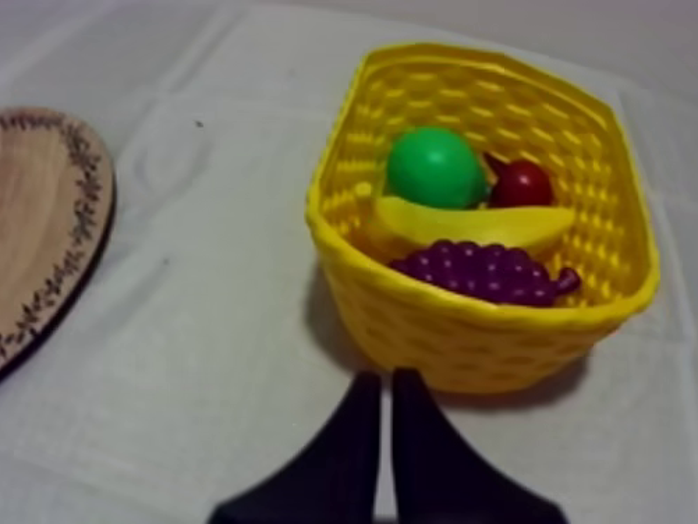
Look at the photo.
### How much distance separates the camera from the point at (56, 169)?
approximately 15.5 in

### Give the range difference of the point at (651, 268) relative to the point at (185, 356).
approximately -2.6 in

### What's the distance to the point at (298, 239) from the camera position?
approximately 14.7 in

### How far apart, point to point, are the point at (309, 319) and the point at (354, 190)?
approximately 3.3 in

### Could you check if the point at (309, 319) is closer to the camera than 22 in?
yep

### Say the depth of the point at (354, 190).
approximately 12.7 in

